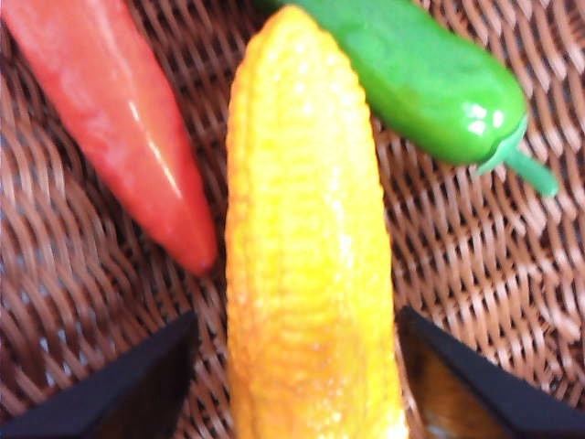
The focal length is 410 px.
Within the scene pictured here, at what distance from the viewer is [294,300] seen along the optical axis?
0.337 feet

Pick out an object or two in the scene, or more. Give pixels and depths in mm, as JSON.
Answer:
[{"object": "red-orange carrot", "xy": [118, 128], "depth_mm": 121}, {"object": "green pepper", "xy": [429, 83], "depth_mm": 120}, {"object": "yellow-orange corn", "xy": [312, 275], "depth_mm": 103}]

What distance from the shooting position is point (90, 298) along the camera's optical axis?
5.29 inches

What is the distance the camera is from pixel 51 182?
0.128 metres

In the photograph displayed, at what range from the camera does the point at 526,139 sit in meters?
0.144

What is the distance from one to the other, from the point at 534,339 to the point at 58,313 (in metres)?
0.164

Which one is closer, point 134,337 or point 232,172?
point 232,172

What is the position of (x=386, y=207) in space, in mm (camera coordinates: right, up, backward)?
(32, 5, -152)

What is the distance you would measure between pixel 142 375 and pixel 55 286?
5.8 centimetres

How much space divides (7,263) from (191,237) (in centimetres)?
5.1

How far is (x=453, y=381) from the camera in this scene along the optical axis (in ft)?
0.282

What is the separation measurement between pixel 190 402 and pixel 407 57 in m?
0.135

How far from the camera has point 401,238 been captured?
0.500 ft

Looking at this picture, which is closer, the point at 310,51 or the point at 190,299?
the point at 310,51

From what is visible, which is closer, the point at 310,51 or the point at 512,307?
the point at 310,51

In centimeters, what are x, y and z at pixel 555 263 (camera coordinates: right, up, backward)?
(9.4, -1.6, -15.3)

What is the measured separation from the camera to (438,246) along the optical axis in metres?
0.153

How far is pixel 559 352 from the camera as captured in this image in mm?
155
